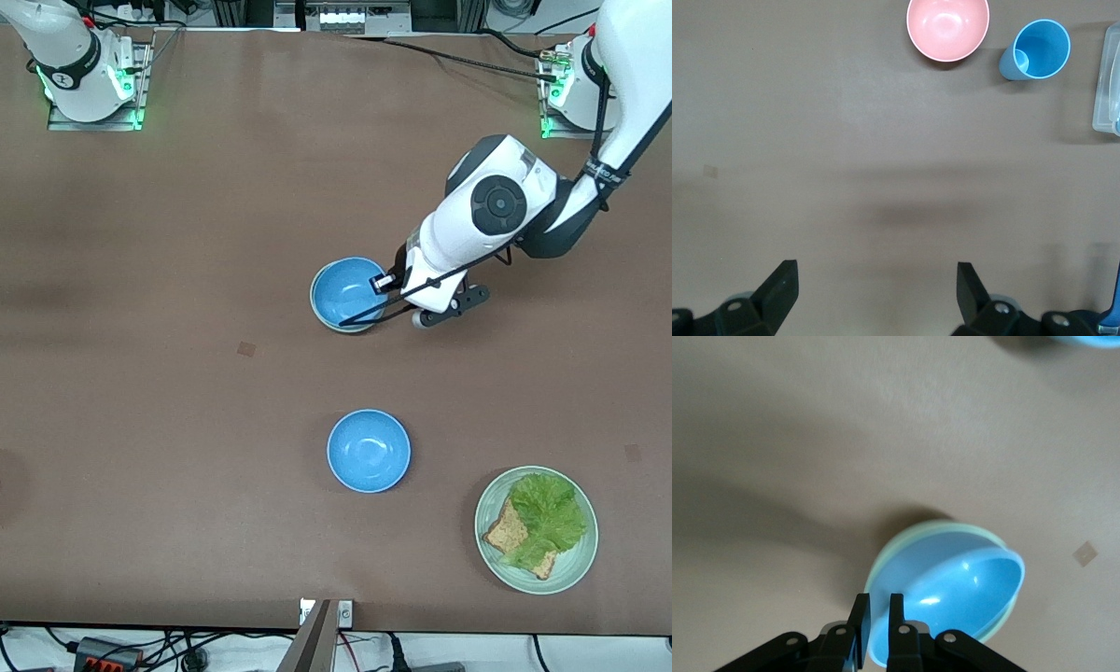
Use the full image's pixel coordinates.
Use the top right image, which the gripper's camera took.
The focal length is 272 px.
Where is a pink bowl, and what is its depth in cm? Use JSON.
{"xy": [946, 29], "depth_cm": 48.1}
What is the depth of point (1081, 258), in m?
0.560
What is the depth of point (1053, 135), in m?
0.520
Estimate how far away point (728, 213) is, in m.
0.567
